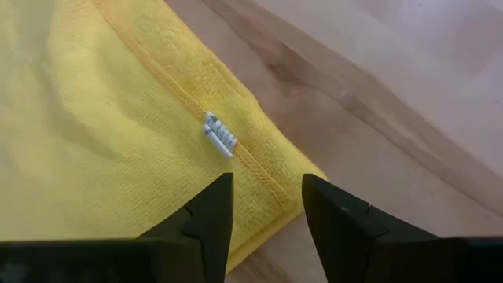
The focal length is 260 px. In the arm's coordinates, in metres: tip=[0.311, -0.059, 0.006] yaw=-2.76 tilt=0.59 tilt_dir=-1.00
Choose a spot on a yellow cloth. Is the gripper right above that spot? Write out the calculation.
Yellow cloth: pixel (114, 81)
Spot straight below the gripper: (275, 185)
Gap right in the image ≈ -0.088 m
Gap up in the image ≈ 0.058 m
Image right, in the arm's axes = (cos(yaw), sin(yaw)) = (cos(-2.76), sin(-2.76)) = (-0.928, -0.372)
Image up, in the arm's axes = (-sin(yaw), cos(yaw)) = (0.372, -0.928)
Move = gap right × image right + gap up × image up = -0.088 × (-0.928, -0.372) + 0.058 × (0.372, -0.928) = (0.103, -0.021) m
Goal = tip + move = (0.311, -0.059) + (0.103, -0.021) = (0.414, -0.080) m
Distance to move = √(0.103² + (-0.021)²) = 0.105 m
Lined up (within 0.02 m)? 0.105 ≥ 0.02, so no
